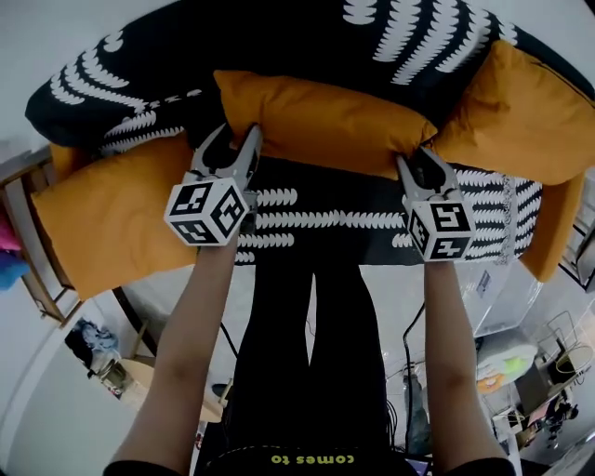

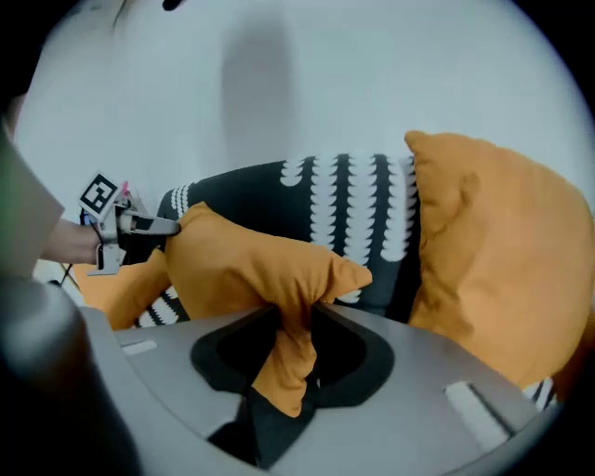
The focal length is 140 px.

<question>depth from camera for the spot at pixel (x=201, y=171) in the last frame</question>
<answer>16.8 inches</answer>
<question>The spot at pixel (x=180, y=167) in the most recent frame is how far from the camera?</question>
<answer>18.2 inches</answer>
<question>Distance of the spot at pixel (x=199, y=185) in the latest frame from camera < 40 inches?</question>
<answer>yes</answer>
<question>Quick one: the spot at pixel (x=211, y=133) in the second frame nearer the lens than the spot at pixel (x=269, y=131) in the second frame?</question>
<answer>no</answer>
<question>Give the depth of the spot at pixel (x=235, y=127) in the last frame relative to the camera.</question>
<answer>11.8 inches</answer>
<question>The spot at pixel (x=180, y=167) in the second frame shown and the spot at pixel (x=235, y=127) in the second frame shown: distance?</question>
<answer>15.0 inches</answer>
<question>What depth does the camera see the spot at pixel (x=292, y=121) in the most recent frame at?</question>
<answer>10.2 inches</answer>
